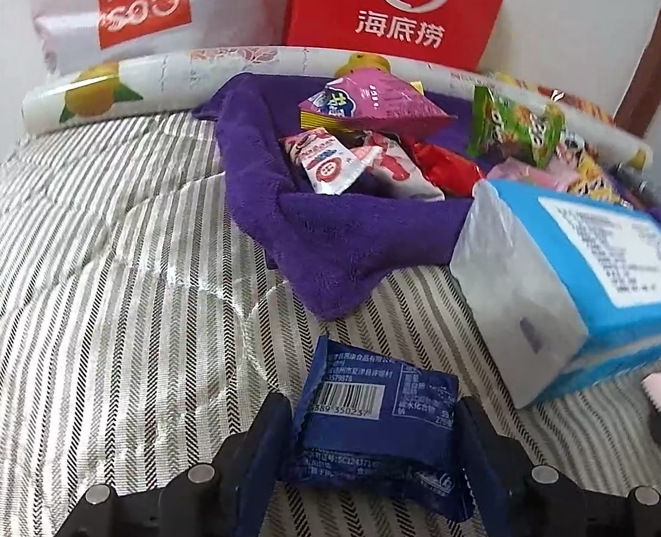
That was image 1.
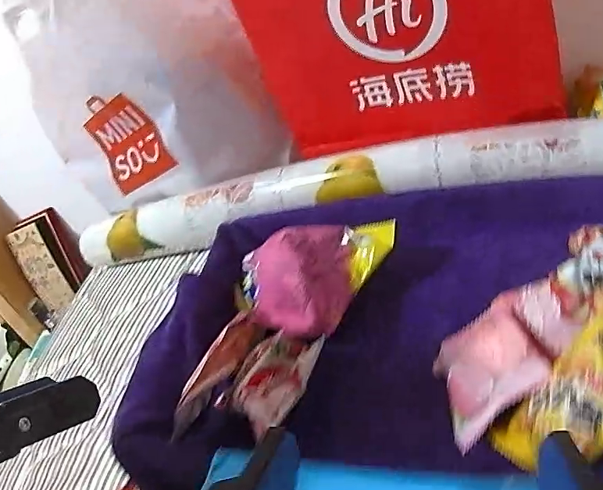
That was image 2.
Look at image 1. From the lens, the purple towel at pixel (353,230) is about 0.149 m away.
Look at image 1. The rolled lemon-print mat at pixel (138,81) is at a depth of 0.256 m.
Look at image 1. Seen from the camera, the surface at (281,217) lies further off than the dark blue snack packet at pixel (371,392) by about 0.032 m.
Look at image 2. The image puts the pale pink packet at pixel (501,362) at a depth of 0.198 m.
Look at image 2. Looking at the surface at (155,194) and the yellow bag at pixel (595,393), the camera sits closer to the yellow bag at pixel (595,393).
